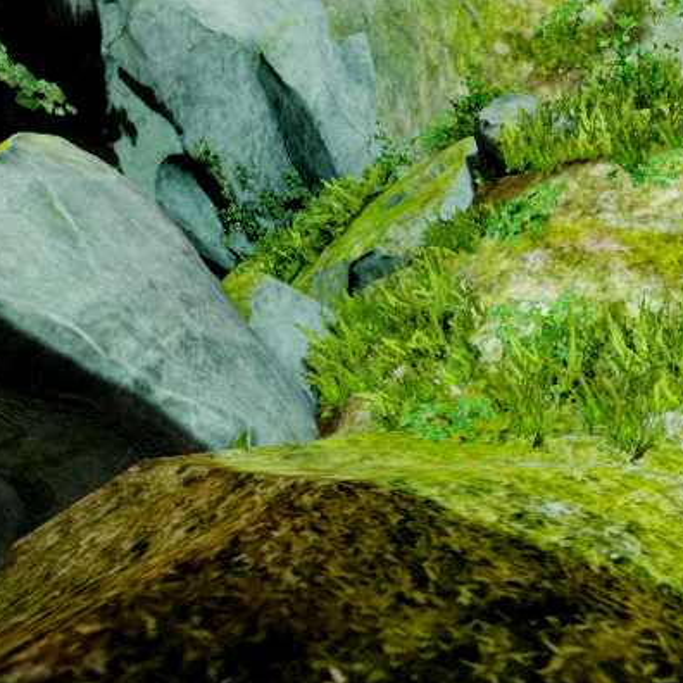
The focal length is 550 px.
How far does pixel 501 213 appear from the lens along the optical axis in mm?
4282

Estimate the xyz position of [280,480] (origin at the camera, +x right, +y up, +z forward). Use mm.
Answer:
(-141, -324, 1354)

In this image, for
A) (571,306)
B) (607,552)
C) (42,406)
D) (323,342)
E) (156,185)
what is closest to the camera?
(607,552)

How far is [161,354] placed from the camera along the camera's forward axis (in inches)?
110

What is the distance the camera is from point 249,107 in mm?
8913

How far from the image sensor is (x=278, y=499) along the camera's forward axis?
49.7 inches

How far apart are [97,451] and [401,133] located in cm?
782

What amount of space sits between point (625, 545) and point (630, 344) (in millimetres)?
1866

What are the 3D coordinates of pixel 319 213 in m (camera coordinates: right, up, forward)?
(-0.25, 1.61, 6.76)

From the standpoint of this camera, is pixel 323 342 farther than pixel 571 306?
Yes

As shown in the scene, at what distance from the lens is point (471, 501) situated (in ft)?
4.40

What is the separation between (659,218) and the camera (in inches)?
138

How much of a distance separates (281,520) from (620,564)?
2.52 feet

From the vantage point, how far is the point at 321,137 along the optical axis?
27.8ft

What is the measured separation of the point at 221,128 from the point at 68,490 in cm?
809

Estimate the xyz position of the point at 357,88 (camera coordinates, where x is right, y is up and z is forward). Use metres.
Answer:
(0.29, 4.23, 8.90)

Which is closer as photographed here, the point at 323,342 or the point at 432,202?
the point at 323,342

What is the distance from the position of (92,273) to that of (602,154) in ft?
13.1

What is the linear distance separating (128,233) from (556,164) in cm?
365

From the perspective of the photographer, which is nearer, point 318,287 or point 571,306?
point 571,306

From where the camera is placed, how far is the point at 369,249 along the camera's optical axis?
17.1 ft

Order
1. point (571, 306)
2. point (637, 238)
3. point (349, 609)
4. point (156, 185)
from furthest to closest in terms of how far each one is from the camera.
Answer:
point (156, 185) > point (637, 238) > point (571, 306) > point (349, 609)

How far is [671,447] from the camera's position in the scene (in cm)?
222
